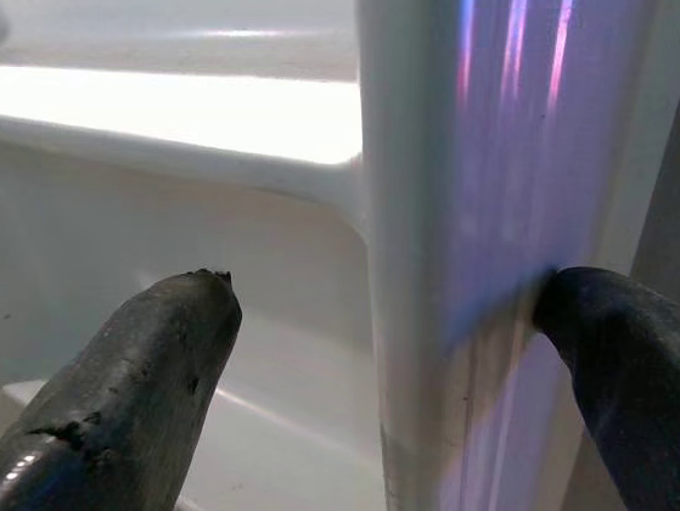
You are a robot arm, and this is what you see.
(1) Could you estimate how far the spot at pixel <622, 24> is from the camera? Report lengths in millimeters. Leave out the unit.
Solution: 88
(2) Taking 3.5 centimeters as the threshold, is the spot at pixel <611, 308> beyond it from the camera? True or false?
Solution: True
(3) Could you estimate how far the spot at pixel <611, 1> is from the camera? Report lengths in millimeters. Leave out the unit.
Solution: 83
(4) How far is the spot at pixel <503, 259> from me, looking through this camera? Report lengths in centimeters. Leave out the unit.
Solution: 8.6
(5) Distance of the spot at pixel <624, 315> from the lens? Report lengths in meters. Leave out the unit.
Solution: 0.075
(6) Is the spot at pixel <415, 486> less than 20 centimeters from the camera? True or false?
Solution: True
